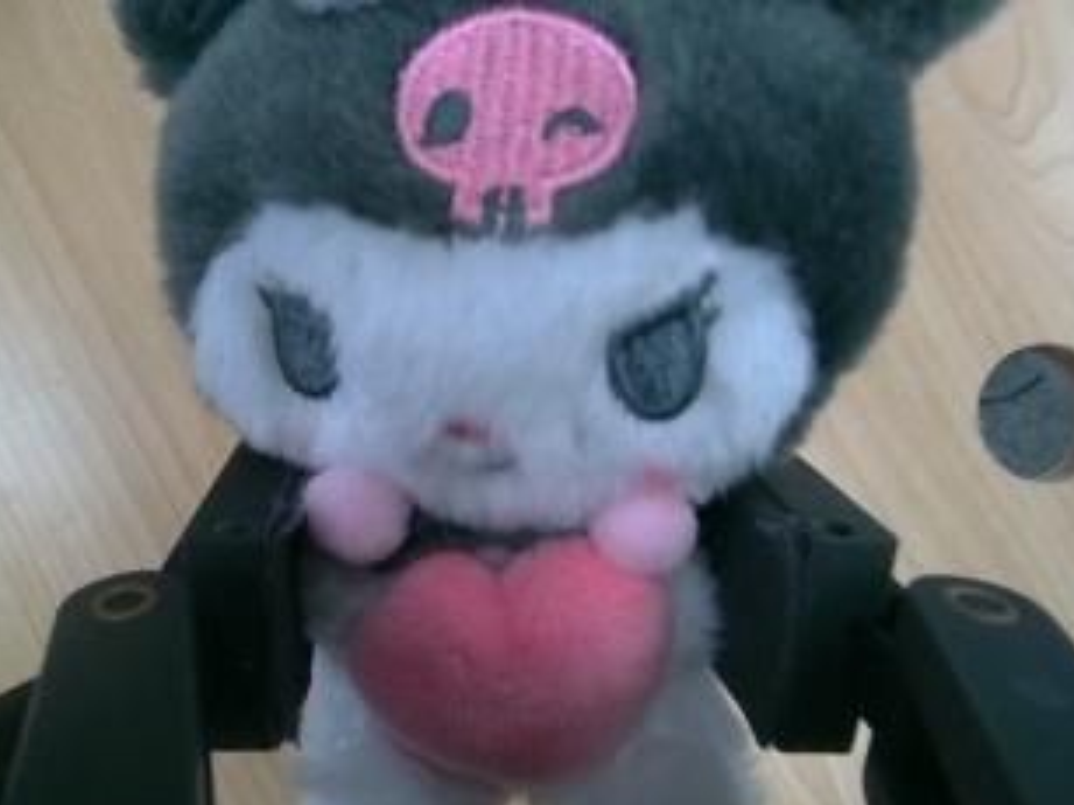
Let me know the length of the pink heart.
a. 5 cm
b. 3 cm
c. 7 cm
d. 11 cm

b. 3 cm

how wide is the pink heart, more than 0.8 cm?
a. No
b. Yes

b. Yes

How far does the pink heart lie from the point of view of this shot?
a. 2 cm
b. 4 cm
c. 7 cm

c. 7 cm

